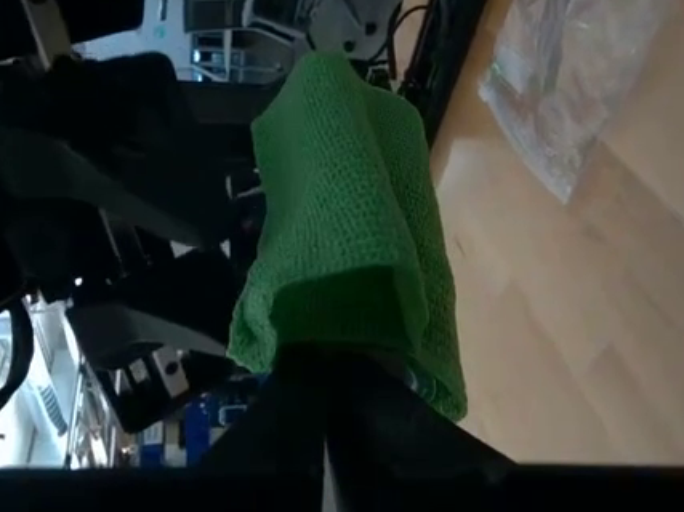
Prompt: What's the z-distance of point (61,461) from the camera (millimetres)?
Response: 4872 mm

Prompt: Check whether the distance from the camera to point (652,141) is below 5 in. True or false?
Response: false

